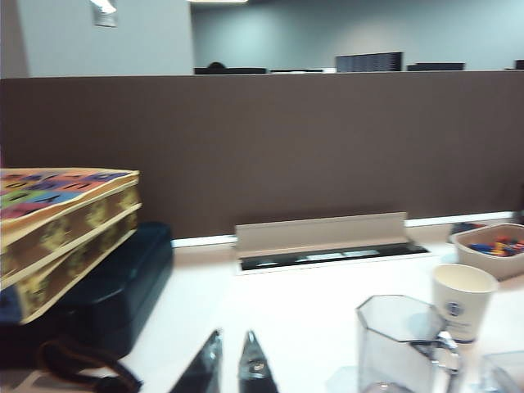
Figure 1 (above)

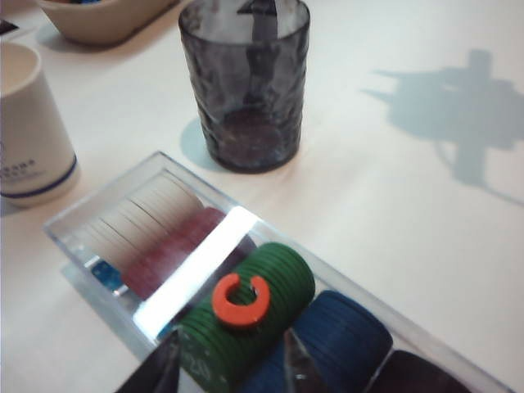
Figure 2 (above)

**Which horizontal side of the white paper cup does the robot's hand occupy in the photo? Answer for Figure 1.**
left

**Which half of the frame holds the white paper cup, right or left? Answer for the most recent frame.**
left

